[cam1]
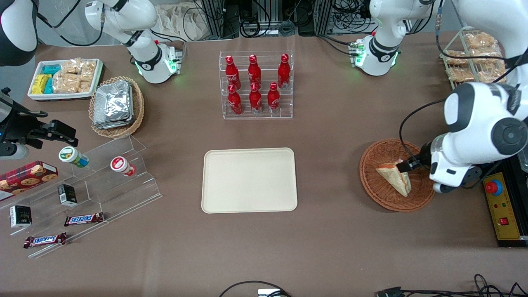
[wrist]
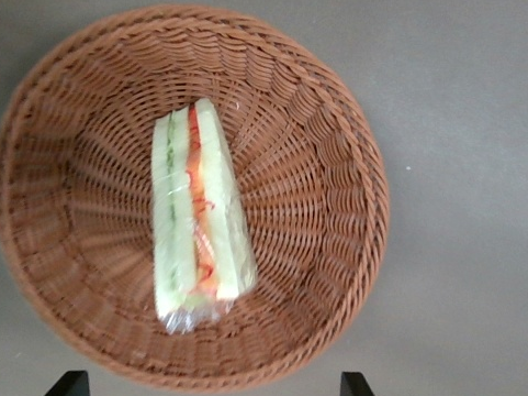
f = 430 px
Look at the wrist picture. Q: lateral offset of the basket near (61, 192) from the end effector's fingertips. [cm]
14.3 centimetres left

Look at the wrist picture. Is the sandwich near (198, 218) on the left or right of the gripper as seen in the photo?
Left

